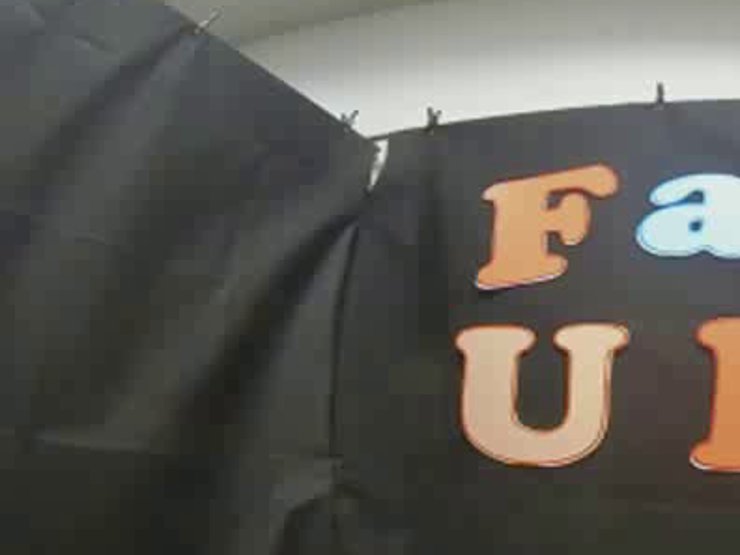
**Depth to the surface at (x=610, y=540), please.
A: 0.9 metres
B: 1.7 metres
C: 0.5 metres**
A: 0.9 metres

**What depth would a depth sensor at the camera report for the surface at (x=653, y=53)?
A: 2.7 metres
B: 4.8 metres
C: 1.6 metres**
C: 1.6 metres

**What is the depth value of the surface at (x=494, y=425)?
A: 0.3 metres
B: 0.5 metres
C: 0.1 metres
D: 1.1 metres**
D: 1.1 metres

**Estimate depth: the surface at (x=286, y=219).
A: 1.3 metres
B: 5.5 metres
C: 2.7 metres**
A: 1.3 metres

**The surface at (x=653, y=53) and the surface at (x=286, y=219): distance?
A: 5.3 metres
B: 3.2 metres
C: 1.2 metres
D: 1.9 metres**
C: 1.2 metres

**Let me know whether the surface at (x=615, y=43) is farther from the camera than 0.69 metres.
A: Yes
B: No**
A: Yes

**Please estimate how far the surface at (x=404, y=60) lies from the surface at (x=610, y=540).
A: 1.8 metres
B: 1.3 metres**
A: 1.8 metres

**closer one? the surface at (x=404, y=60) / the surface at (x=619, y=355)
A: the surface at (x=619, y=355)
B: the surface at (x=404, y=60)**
A: the surface at (x=619, y=355)

